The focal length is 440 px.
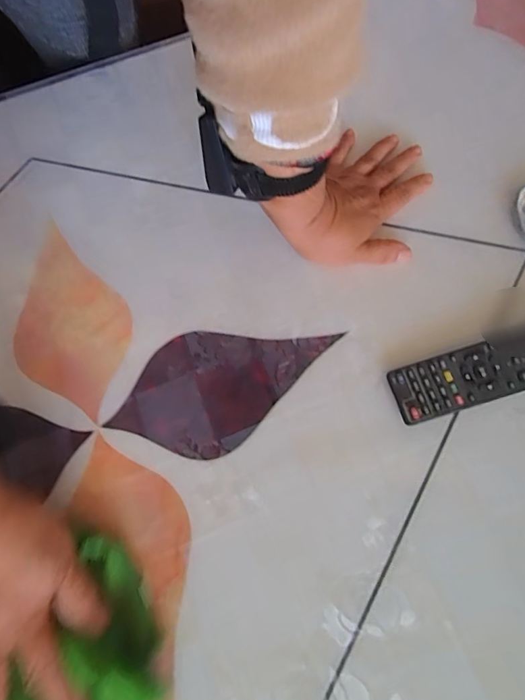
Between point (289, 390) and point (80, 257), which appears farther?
point (80, 257)

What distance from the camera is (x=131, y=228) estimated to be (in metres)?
0.42

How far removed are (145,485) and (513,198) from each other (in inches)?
16.47

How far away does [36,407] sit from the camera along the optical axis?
1.265 ft

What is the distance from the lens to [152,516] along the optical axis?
0.36 m

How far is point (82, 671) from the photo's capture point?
317mm

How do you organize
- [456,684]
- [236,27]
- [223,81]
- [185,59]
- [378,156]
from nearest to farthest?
[236,27], [223,81], [456,684], [378,156], [185,59]

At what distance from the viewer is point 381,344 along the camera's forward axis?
0.38 meters

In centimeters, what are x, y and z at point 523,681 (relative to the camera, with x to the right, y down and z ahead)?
(17.3, 21.5, 33.2)

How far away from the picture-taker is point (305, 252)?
0.38 m

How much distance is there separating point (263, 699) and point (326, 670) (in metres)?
0.04

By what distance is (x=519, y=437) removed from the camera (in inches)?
14.22

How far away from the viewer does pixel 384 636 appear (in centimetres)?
33.4

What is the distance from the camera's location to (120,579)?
0.34 metres

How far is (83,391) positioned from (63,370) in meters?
0.03

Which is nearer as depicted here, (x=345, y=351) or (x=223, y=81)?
(x=223, y=81)

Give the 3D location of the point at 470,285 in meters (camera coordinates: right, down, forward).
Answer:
(0.184, -0.060, 0.389)

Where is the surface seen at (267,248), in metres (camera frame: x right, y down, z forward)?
(0.004, -0.098, 0.400)

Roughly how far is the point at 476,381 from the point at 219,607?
252 mm

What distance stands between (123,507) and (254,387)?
0.14 metres

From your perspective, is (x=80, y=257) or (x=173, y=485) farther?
(x=80, y=257)

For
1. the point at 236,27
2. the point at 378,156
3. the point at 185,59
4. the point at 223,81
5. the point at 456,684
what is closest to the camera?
the point at 236,27

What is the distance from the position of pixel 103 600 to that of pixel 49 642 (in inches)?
1.50
